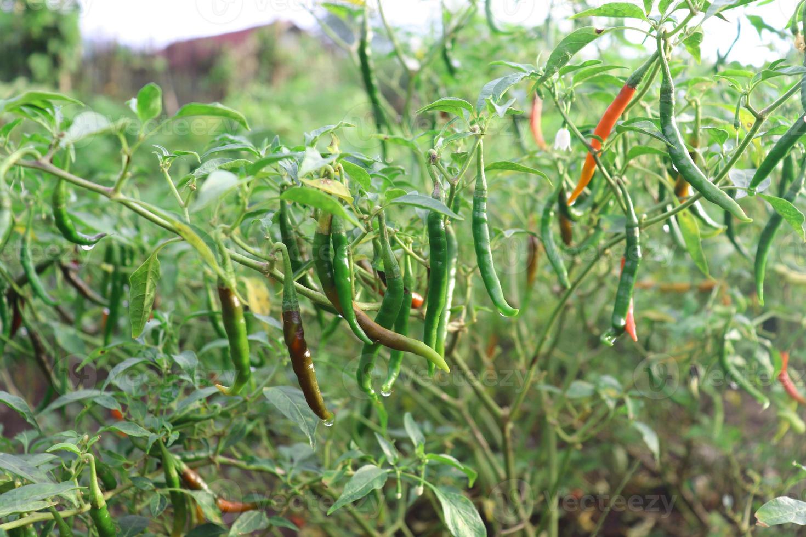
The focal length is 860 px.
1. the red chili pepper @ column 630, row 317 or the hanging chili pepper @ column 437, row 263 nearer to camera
hanging chili pepper
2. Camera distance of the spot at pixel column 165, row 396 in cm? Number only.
52
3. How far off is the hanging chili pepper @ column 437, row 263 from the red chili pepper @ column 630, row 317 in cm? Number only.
14
